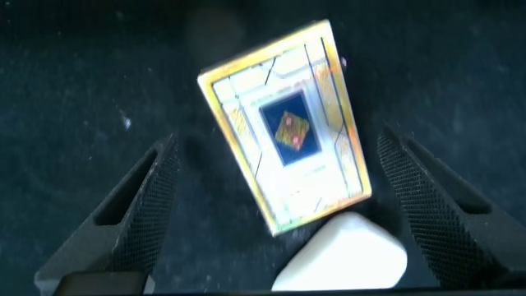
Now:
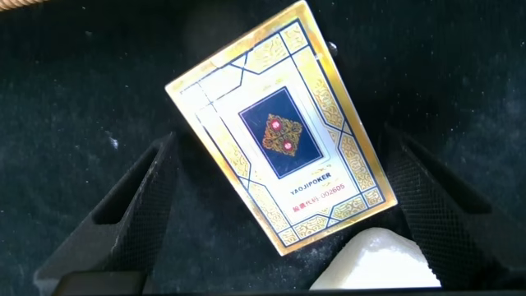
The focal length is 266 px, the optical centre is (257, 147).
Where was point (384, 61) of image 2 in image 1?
[374, 77]
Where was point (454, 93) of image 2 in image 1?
[419, 109]
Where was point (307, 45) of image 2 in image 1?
[324, 58]
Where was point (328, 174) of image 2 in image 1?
[323, 166]
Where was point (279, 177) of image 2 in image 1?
[283, 165]
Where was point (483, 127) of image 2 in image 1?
[436, 139]
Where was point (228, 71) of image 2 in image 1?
[256, 70]
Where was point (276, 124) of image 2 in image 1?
[289, 120]
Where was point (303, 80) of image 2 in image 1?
[317, 86]
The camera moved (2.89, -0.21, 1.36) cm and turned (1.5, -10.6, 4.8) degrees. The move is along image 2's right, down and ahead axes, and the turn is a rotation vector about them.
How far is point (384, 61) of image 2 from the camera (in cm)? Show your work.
In image 1: (374, 77)
Lens distortion: small
With the camera's turn undone = (374, 77) rotated by (-1.5, 10.6, -4.8) degrees = (431, 65)
Disparity in x = 431 - 384 = 47 px
Pixels from centre = 431 - 257 = 174 px
Depth = (focal length * move right - pixels from centre * move ahead) / disparity = (266 * 2.89 - 174 * 1.36) / 47 = (768.74 - 236.64) / 47 = 532.1 / 47 = 11.3 cm
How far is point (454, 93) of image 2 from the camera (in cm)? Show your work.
In image 1: (419, 109)
Lens distortion: small
With the camera's turn undone = (419, 109) rotated by (-1.5, 10.6, -4.8) degrees = (491, 94)
Disparity in x = 491 - 454 = 37 px
Pixels from centre = 491 - 257 = 234 px
Depth = (focal length * move right - pixels from centre * move ahead) / disparity = (266 * 2.89 - 234 * 1.36) / 37 = (768.74 - 318.24) / 37 = 450.5 / 37 = 12.2 cm
